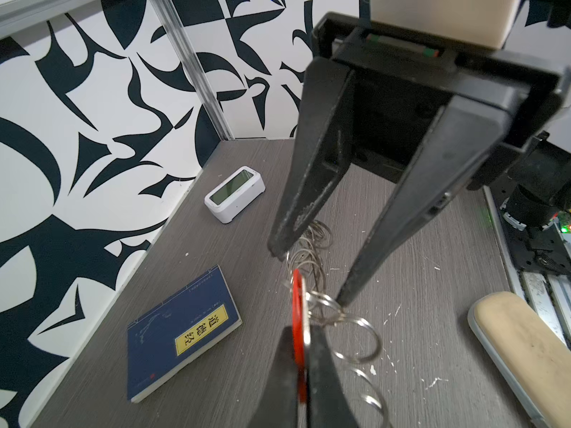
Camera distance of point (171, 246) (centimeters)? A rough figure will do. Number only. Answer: 58
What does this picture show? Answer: A dark gripper hangs over a wood-grain table holding a blue book, a small white device with a screen and some coiled wire, beside a black-and-white patterned surface.
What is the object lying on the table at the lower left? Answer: A dark blue book
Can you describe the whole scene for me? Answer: A dark robotic gripper reaches over a grey-brown wood-grain table, near coiled wire and a red-edged object in the foreground. A dark blue book with a yellow label and a small white device with a dark screen lie on the table. Behind them is a surface with a bold pattern of black and white curved shapes.
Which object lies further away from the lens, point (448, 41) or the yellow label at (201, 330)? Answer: yellow label at (201, 330)
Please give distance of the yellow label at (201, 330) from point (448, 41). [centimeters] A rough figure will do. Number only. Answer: 46
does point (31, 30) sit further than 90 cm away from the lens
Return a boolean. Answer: false
